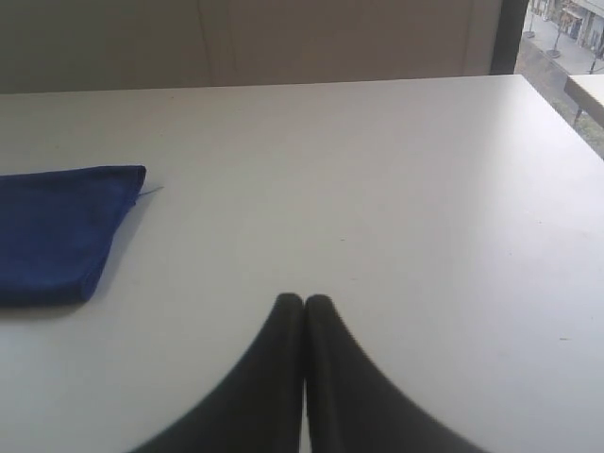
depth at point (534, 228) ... 39.1 centimetres.
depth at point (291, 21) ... 70.2 centimetres.
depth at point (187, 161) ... 52.5 centimetres.
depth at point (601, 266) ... 35.1 centimetres.
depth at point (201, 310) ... 33.7 centimetres.
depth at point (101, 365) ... 30.3 centimetres.
